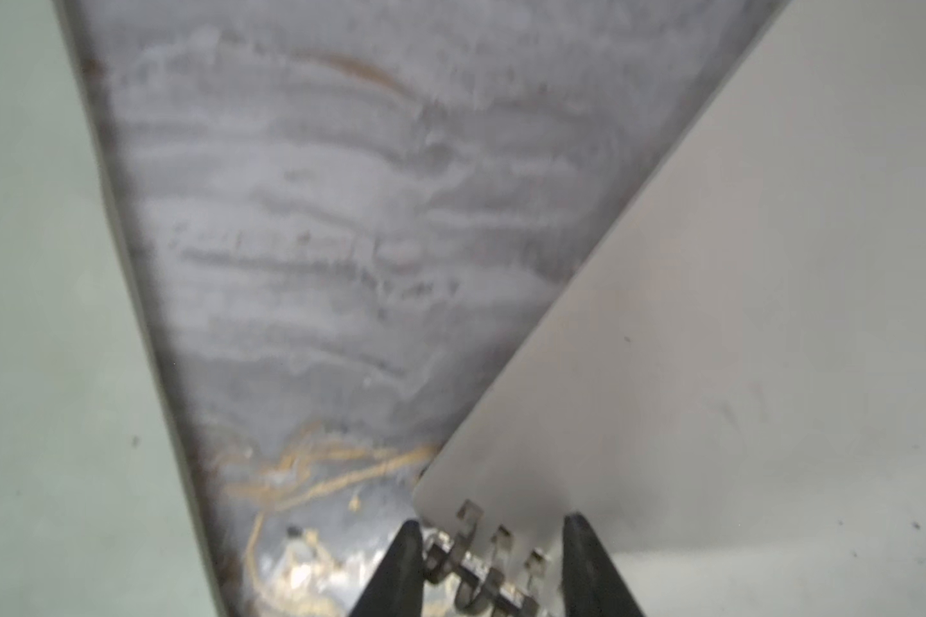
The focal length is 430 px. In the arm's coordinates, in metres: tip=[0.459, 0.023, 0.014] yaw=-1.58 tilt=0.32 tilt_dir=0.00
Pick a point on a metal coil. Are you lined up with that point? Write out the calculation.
Metal coil: at (500, 577)
Where the gripper would land: (501, 527)
Gap right in the image ≈ -0.001 m
Gap up in the image ≈ -0.008 m
Image right, in the arm's axes = (cos(yaw), sin(yaw)) = (cos(-1.58), sin(-1.58)) = (-0.009, -1.000)
Image up, in the arm's axes = (-sin(yaw), cos(yaw)) = (1.000, -0.009)
Move = gap right × image right + gap up × image up = -0.001 × (-0.009, -1.000) + (-0.008) × (1.000, -0.009) = (-0.008, 0.001) m
Goal = tip + move = (0.459, 0.023) + (-0.008, 0.001) = (0.451, 0.024) m
Distance to move = √((-0.008)² + 0.001²) = 0.008 m
Lined up (within 0.02 m)? 0.008 < 0.02, so yes
